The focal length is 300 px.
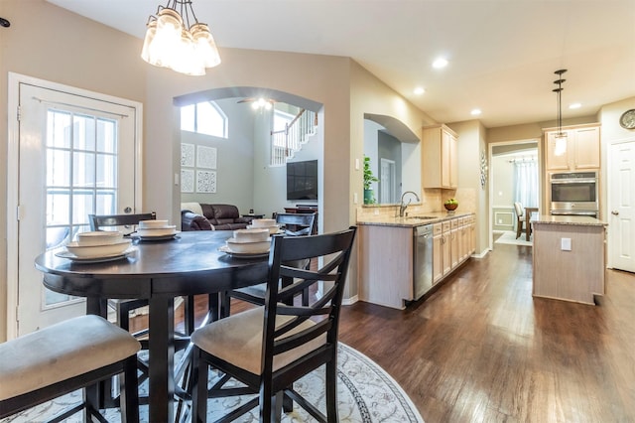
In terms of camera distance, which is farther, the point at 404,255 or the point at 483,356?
the point at 404,255

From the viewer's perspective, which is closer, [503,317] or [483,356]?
[483,356]

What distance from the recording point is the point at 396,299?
10.2ft

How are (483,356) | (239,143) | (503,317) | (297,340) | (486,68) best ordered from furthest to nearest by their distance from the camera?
(239,143) > (486,68) > (503,317) > (483,356) > (297,340)

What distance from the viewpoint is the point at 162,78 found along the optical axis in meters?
2.91

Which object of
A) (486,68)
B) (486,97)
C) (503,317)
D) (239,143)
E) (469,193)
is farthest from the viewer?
(239,143)

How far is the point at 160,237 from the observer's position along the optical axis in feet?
5.69

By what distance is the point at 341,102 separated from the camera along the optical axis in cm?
317

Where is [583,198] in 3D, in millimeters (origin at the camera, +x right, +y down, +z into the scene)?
(4354, -219, 4875)

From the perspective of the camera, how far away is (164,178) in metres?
2.95

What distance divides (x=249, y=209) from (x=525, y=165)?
29.2 feet

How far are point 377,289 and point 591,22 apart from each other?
309 centimetres

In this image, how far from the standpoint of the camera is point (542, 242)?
338cm

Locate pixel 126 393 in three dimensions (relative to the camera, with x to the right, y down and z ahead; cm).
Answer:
(-73, 70, 114)

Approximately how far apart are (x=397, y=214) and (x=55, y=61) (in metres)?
3.93

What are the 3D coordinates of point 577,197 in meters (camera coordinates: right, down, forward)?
(4.30, -0.24, 4.92)

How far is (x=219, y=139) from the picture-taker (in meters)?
8.84

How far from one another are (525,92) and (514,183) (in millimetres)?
6395

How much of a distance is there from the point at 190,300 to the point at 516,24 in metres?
3.48

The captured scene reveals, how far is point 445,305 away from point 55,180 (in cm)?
379

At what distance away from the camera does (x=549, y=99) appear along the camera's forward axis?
15.1ft

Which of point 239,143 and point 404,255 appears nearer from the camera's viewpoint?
point 404,255

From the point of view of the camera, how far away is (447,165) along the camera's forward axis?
5332 mm
